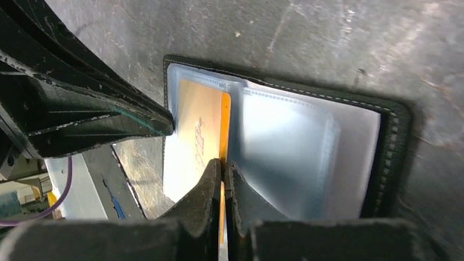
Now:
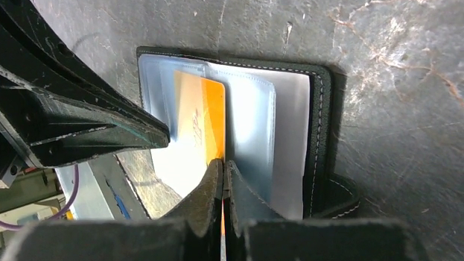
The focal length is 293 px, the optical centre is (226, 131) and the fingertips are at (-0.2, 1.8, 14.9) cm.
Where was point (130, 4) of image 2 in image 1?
[155, 7]
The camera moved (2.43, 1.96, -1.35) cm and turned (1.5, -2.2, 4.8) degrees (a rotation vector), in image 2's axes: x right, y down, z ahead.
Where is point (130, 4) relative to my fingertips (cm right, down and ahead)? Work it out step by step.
Same point in image 1: (155, 7)
Lens distortion: small
Corrected for the turn = (155, 7) rotated by (-1.5, 2.2, -4.8) degrees = (158, 23)
Shift in x = 158 - 130 = 28 px
Pixels from centre = 158 - 226 = -68 px
Depth = (focal length × move right - pixels from centre × move ahead) / shift = (293 × 2.43 - (-68) × (-1.35)) / 28 = (711.99 - 91.8) / 28 = 620.19 / 28 = 22.1 cm
Right of the camera = (x - centre x) × depth / focal length = (130 - 226) × 22.1 / 293 = -7.2 cm
Down from the camera = (y - centre y) × depth / focal length = (4 - 131) × 22.1 / 293 = -9.6 cm
Offset = (right, down, depth) - fingertips = (-7.2, -9.6, 22.1) - (-0.2, 1.8, 14.9) = (-7.0, -11.4, 7.2) cm
Between the fingers? no
